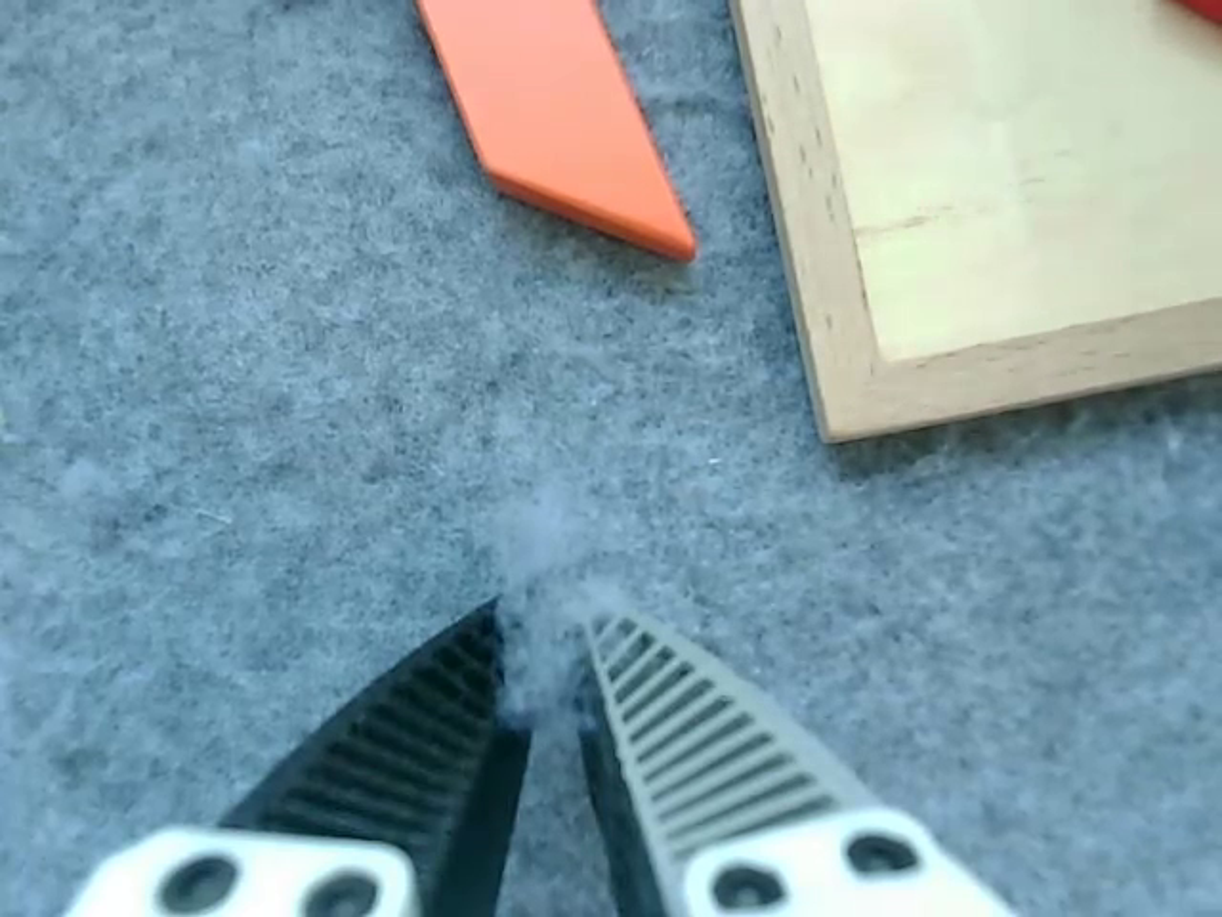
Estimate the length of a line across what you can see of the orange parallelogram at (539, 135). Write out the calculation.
True span ~ 2.5 cm
Endpoints: (479, 161), (634, 96)
Span in the image = sqrt((634 - 479)**2 + (161 - 96)**2) = 168 px
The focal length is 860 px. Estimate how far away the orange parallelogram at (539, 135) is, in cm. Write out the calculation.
Depth = focal length * true span / span in the image = 860 * 2.5 / 168 = 12.8 cm
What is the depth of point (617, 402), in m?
0.13
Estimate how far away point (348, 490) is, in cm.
13.7
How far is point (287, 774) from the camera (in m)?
0.09
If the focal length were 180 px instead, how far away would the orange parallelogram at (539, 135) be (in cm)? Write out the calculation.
Depth = focal length * true span / span in the image = 180 * 2.5 / 168 = 2.7 cm
